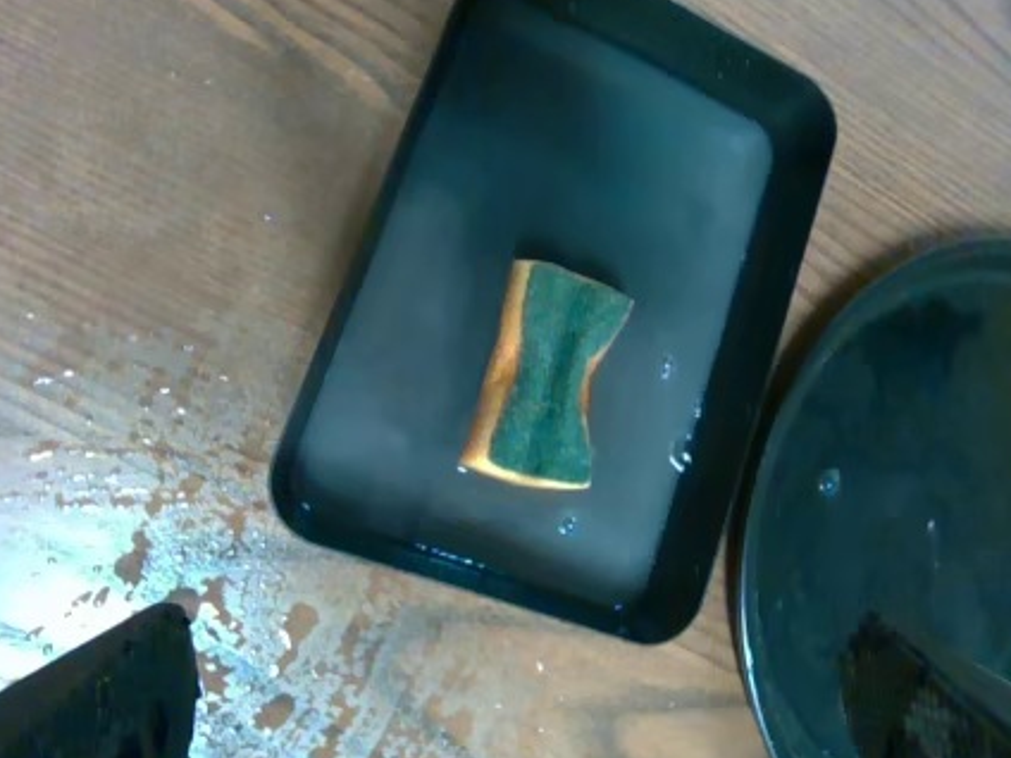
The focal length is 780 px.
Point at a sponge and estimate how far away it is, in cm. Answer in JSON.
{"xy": [566, 313], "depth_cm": 32.7}
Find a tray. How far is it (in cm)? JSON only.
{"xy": [618, 139], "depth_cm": 37.2}
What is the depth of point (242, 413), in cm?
31.6
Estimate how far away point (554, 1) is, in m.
0.356
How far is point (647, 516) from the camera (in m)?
0.366
